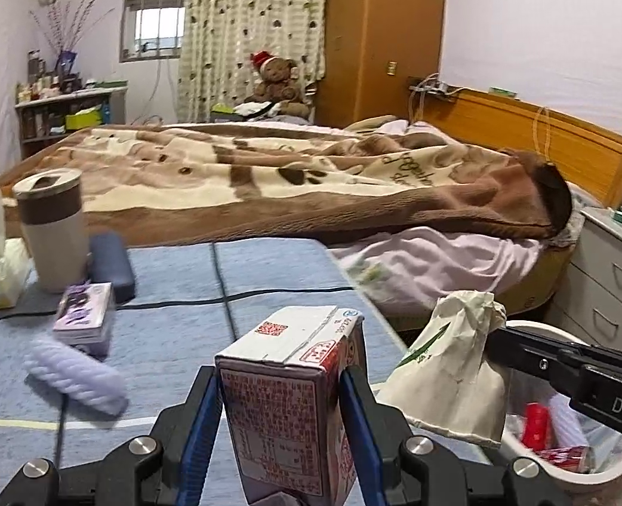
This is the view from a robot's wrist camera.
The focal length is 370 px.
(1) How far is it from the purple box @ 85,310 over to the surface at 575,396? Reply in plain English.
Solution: About 14.3 inches.
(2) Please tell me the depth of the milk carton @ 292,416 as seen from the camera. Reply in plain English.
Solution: Maybe 3.9 inches.
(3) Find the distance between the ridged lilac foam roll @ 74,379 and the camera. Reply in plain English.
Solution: It's about 9.1 inches away.
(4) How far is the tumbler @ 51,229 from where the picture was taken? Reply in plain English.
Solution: About 12.8 inches.
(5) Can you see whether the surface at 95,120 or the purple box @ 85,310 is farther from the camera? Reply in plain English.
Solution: Probably the surface at 95,120.
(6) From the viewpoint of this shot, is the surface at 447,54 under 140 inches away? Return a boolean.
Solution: true
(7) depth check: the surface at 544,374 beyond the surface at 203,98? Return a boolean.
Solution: false
